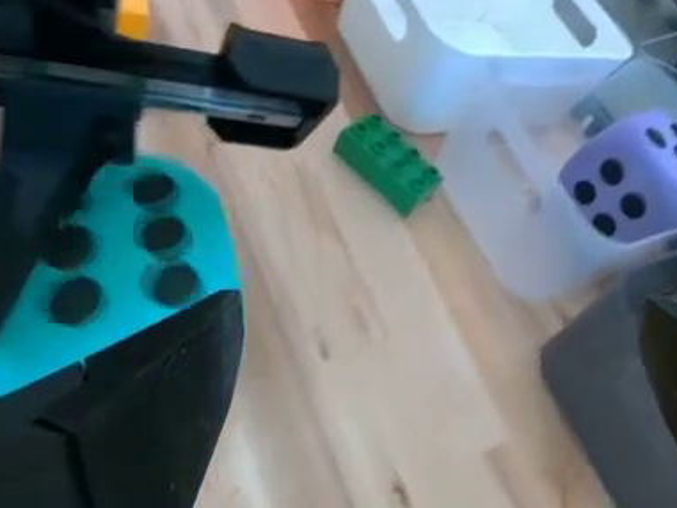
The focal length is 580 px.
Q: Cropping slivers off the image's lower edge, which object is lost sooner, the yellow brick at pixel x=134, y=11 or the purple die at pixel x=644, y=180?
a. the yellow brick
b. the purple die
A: b
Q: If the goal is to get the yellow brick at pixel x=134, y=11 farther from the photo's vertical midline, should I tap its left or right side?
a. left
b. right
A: b
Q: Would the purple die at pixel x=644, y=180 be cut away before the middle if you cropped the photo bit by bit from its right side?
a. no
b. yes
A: b
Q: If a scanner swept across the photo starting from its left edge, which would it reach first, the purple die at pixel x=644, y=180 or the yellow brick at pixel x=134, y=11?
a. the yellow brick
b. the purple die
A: a
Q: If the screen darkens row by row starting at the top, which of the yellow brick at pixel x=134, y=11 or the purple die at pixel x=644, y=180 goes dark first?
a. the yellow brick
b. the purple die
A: a
